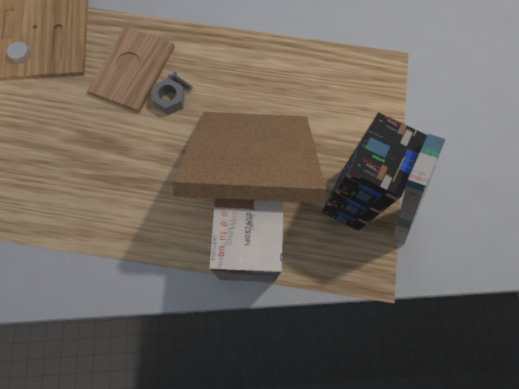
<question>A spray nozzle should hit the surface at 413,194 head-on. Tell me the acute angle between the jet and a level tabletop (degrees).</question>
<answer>0</answer>
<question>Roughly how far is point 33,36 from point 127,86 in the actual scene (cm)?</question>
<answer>15.8</answer>
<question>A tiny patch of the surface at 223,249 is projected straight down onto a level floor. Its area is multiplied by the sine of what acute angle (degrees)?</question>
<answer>90</answer>
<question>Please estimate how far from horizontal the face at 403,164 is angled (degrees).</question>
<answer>0</answer>
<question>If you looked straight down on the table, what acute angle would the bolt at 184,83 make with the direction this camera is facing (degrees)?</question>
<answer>56</answer>
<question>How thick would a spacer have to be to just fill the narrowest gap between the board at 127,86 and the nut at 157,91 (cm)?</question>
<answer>0.8</answer>
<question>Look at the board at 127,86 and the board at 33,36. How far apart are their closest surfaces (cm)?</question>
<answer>2.0</answer>
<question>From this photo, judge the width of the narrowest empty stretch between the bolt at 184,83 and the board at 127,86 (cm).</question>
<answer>1.4</answer>
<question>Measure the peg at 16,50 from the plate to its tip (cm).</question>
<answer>1.1</answer>
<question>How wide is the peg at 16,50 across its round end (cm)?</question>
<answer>2.7</answer>
